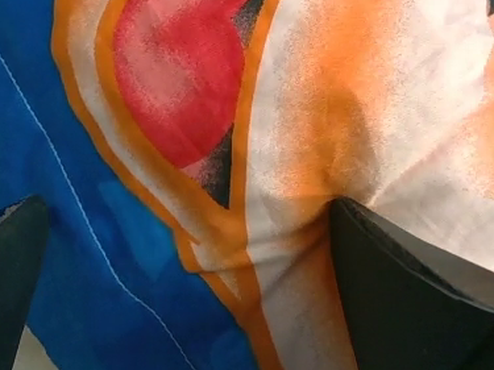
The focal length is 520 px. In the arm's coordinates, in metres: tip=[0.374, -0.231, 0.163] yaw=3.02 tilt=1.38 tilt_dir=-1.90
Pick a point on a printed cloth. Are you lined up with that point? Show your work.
Printed cloth: at (315, 91)
Where the gripper would land if lowered vertically: (188, 203)
Gap right in the picture ≈ 0.008 m
Gap up in the picture ≈ 0.025 m
Picture right, in the arm's axes = (cos(yaw), sin(yaw)) = (cos(3.02), sin(3.02)) = (-0.993, 0.121)
Picture up, in the arm's axes = (-sin(yaw), cos(yaw)) = (-0.121, -0.993)
Move = gap right × picture right + gap up × picture up = 0.008 × (-0.993, 0.121) + 0.025 × (-0.121, -0.993) = (-0.011, -0.024) m
New position = tip + move = (0.374, -0.231) + (-0.011, -0.024) = (0.363, -0.255) m
Length of the move = √((-0.011)² + (-0.024)²) = 0.026 m
Lined up (within 0.02 m)? 0.026 ≥ 0.02, so no
